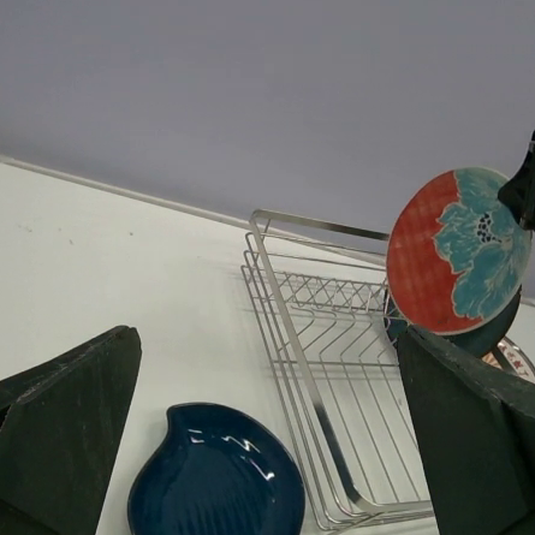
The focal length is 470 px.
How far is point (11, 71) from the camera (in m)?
0.617
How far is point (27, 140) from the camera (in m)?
0.682
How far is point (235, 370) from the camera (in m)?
0.552
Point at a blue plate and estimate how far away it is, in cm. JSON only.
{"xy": [218, 497], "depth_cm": 41.4}
